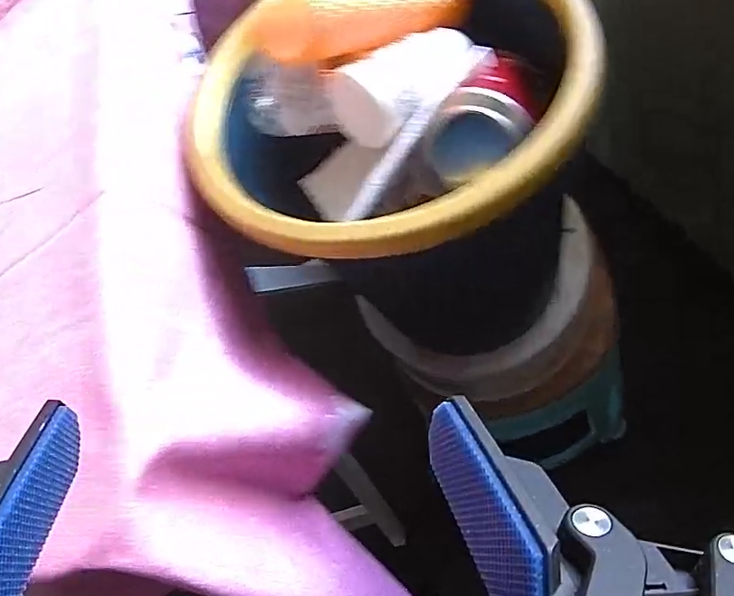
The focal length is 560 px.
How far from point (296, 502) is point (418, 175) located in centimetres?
17.3

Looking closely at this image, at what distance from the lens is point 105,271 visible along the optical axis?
210mm

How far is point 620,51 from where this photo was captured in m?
0.567

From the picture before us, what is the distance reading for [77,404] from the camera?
0.188 m

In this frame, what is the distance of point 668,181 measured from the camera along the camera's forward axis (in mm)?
681

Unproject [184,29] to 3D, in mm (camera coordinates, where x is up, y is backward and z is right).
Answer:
(223, -404, -143)

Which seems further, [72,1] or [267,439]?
[72,1]

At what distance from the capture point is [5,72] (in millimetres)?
361

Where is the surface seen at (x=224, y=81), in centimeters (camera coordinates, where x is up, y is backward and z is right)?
(13.3, -31.5, -8.3)

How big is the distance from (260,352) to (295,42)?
151mm

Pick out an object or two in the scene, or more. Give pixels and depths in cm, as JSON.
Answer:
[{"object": "teal stool", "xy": [601, 391], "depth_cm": 55.3}]

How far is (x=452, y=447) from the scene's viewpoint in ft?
0.348

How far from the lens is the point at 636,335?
768 mm

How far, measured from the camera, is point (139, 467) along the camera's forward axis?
172 mm

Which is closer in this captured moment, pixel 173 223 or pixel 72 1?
pixel 173 223

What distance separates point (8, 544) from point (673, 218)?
85.5 centimetres

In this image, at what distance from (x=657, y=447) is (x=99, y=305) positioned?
753 millimetres

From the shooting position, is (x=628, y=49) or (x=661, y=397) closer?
(x=628, y=49)
